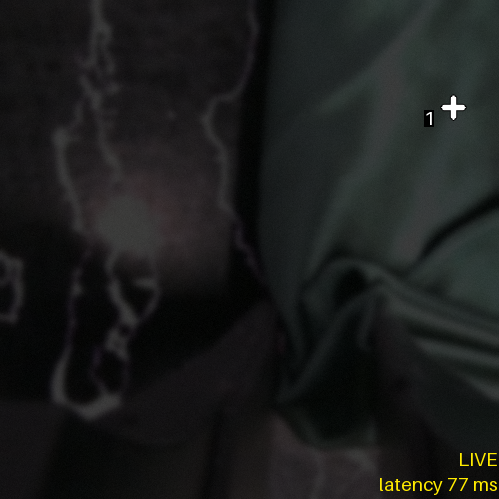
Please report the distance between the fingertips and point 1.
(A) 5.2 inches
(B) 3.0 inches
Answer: (B)
